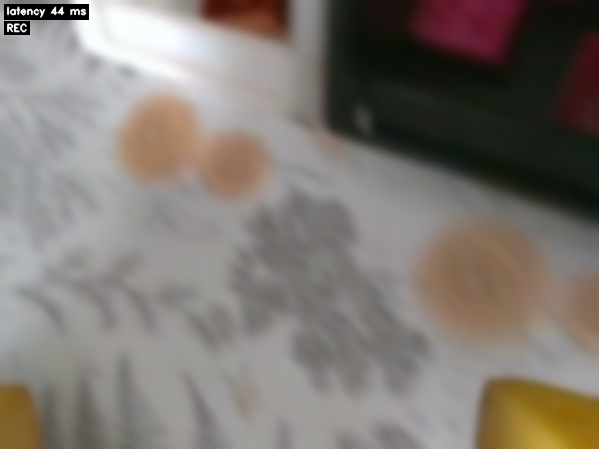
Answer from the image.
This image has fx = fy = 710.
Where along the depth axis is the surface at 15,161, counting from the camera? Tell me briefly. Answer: I'd estimate 33.4cm.
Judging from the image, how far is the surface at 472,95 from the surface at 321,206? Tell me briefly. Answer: About 6.9cm, straight-line.
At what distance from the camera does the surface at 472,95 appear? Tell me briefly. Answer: I'd say 25.3cm.
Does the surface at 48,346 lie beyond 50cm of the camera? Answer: No.
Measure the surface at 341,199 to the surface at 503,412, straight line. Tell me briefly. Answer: Best guess: 18.5cm.
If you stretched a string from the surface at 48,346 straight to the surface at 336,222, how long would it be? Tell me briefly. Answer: About 13.5cm apart.
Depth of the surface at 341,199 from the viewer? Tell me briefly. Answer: About 27.1cm.
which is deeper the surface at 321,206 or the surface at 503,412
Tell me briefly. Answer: Farther: the surface at 321,206
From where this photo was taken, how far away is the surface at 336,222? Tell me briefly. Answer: That's 27.0cm.
